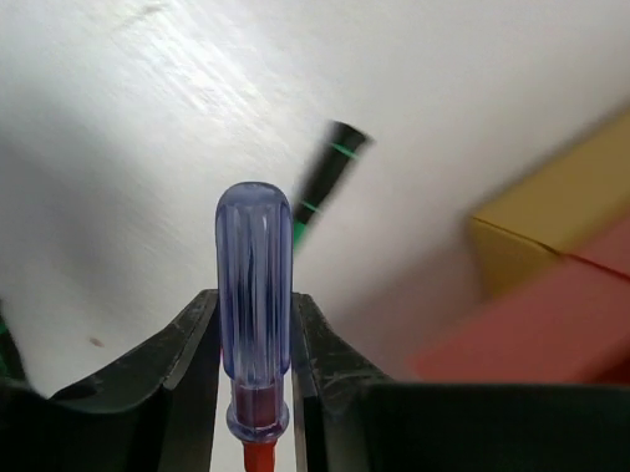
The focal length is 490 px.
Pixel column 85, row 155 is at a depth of 21.9 cm.
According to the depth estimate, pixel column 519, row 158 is 33.1 cm from the camera.
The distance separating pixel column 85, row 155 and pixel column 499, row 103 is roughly 24.1 cm.
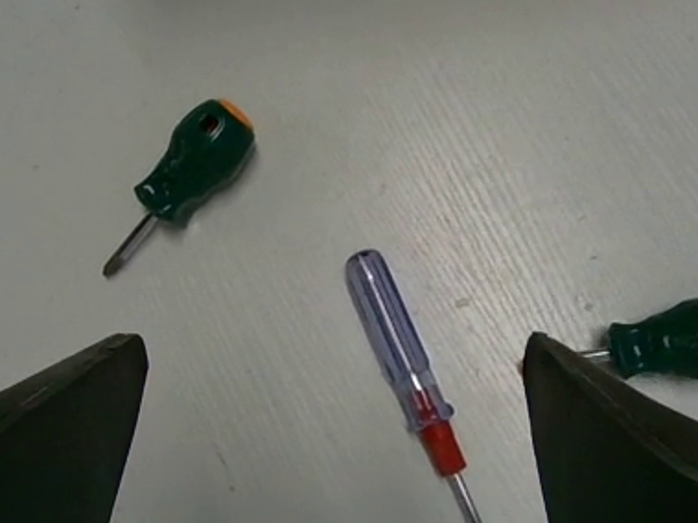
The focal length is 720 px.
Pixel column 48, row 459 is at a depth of 10.7 cm.
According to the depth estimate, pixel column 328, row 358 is 32.8 cm from the camera.
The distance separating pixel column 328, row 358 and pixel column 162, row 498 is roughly 9.7 cm.
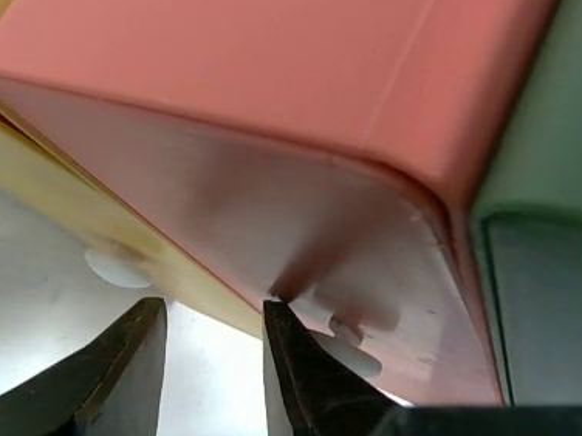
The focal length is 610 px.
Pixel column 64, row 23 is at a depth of 7.7 cm.
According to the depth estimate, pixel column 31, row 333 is 20.4 cm from the camera.
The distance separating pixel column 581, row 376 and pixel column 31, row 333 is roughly 17.7 cm.
